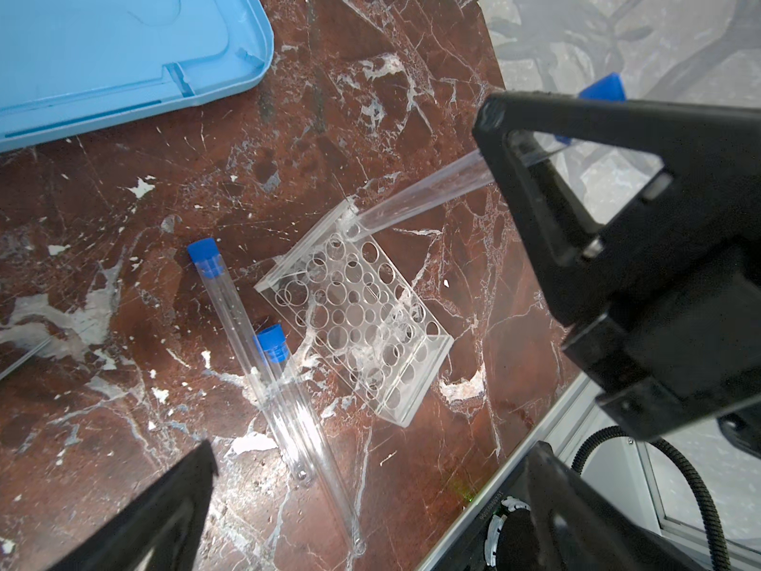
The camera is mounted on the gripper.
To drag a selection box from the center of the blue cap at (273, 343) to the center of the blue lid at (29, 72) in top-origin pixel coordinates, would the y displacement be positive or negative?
negative

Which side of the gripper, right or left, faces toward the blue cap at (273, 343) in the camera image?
left

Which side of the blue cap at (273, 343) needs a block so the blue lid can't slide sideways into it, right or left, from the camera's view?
left

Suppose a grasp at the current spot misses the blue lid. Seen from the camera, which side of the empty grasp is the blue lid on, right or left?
left

